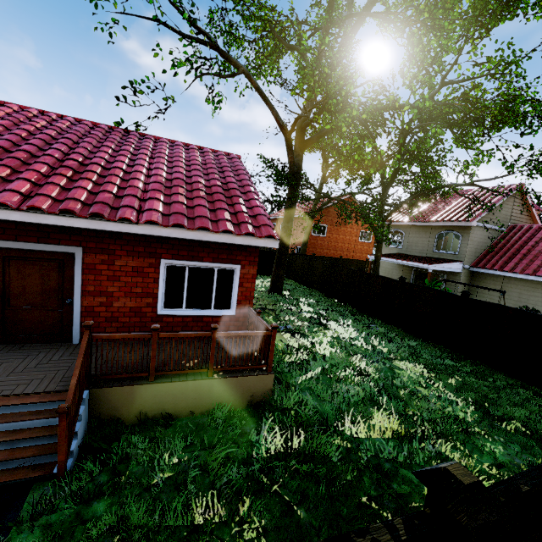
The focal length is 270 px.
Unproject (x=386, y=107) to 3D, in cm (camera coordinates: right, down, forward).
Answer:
(651, -918, 1526)

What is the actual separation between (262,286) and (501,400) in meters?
14.1

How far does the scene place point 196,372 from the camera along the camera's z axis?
5.43 metres

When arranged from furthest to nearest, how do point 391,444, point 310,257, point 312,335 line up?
point 310,257
point 312,335
point 391,444

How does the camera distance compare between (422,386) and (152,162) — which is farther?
(152,162)

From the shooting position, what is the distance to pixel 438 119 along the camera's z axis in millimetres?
14945

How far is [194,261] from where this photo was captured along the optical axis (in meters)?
6.95

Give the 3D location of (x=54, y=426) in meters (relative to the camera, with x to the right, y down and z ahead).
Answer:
(-3.38, 2.43, 4.23)

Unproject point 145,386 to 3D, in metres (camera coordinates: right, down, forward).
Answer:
(-2.35, 2.16, 5.06)

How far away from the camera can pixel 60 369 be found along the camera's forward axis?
203 inches

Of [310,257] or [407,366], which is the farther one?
[310,257]

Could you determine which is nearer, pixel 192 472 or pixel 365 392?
pixel 192 472

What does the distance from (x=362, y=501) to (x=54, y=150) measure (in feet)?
32.8

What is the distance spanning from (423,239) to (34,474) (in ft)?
81.0

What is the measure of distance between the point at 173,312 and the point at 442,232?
20990 mm

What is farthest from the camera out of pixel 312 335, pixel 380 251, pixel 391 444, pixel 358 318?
pixel 380 251

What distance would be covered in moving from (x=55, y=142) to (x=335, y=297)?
15.8m

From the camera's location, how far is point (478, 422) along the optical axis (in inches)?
253

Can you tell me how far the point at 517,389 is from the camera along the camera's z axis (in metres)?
8.33

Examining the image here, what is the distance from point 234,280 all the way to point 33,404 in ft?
14.9

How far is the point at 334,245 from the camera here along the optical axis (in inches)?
1329

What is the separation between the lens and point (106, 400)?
15.9 ft

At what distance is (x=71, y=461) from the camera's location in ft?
13.1
